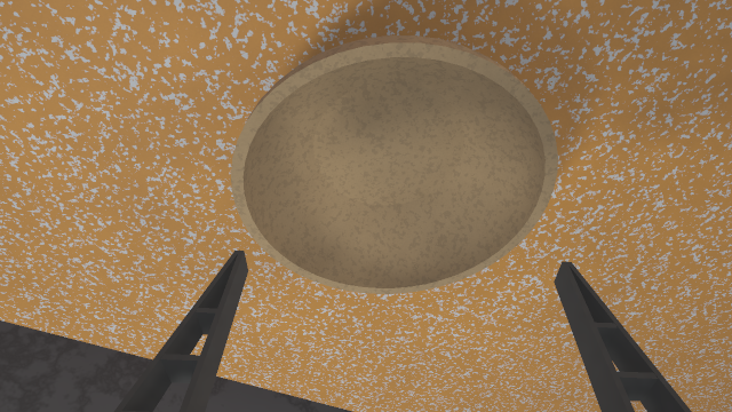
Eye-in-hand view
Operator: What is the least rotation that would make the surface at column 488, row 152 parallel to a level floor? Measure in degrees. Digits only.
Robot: 38
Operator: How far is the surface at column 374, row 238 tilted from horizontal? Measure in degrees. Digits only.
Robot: 43
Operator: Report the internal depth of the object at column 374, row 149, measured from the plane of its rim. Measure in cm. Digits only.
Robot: 3.2
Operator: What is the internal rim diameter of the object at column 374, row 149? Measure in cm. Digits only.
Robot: 11.5
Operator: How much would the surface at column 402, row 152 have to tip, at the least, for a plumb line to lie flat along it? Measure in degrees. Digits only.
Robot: 90
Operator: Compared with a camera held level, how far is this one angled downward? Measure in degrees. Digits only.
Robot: 47
